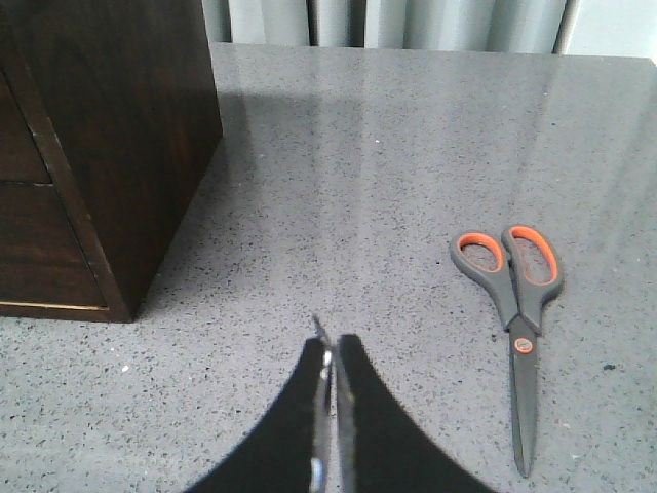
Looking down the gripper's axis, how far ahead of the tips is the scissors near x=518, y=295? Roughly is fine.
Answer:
Close to 21 cm.
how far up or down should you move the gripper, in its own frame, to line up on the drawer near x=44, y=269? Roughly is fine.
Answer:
The gripper should go 6 cm down.
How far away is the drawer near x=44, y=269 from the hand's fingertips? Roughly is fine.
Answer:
The gap is 26 cm.
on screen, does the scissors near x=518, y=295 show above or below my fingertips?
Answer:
The scissors near x=518, y=295 appears above the fingertips in the picture.
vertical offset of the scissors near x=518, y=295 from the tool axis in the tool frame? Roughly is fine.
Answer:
It's 9 cm down.
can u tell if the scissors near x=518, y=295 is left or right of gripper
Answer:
Right, as far as I can tell.
